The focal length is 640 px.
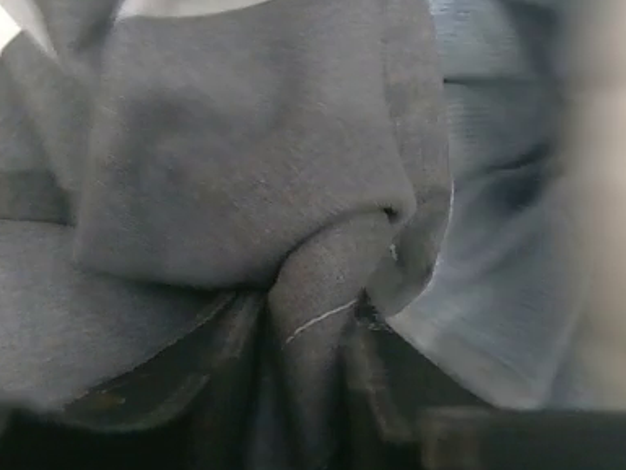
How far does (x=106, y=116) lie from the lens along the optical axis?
129 millimetres

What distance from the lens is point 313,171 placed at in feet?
0.405

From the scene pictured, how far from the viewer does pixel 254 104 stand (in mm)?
127

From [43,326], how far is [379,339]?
87mm

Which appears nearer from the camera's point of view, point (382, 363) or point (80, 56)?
point (382, 363)

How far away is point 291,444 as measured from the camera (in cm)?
10.7

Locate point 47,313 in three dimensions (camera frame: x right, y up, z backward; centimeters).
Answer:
(-6.2, -1.8, -15.1)

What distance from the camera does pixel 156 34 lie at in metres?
0.130

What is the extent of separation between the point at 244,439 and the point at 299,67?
74 mm

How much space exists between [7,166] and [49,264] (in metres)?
0.031

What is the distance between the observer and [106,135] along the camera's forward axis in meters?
0.129

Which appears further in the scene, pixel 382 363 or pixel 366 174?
pixel 366 174

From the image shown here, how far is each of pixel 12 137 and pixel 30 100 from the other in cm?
1.4

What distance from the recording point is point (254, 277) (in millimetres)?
129

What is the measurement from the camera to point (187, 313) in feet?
0.482

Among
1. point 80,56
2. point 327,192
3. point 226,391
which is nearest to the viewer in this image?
point 226,391

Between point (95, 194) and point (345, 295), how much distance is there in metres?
0.056

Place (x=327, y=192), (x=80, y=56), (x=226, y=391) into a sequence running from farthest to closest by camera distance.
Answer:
(x=80, y=56)
(x=327, y=192)
(x=226, y=391)

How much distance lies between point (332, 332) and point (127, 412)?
0.146 ft

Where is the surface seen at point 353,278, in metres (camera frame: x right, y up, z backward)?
(0.008, -0.008, -0.118)

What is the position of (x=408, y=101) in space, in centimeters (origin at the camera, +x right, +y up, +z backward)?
(2.1, 3.0, -14.0)

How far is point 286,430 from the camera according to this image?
0.110 metres
